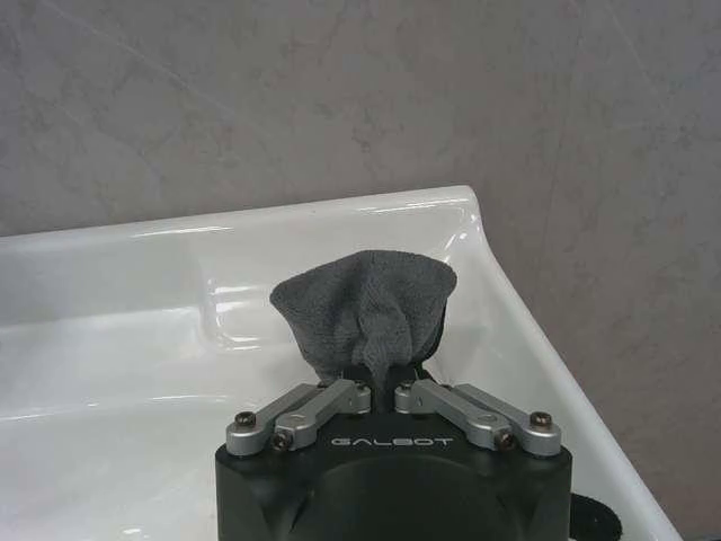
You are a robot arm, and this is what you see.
Depth reading at the point at (675, 337) (cm)? Tell me briefly. -> I'd estimate 48.0 cm.
Depth reading at the point at (682, 354) (cm)? Tell me briefly. -> I'd estimate 49.6 cm.
Depth reading at the point at (118, 157) (cm)? Tell me briefly. -> I'd estimate 31.5 cm.
Depth reading at the point at (377, 92) (cm)? Tell me briefly. -> I'd estimate 30.8 cm.
Depth reading at the point at (665, 251) (cm)? Tell me briefly. -> I'd estimate 41.4 cm.
Depth reading at the point at (637, 420) (cm)? Tell me briefly. -> I'd estimate 56.1 cm.
